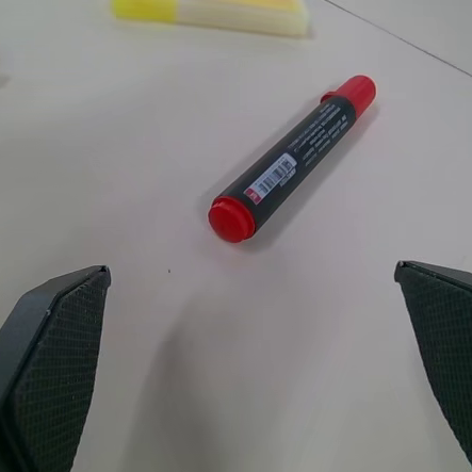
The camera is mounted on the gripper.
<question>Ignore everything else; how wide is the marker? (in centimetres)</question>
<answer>1.8 cm</answer>
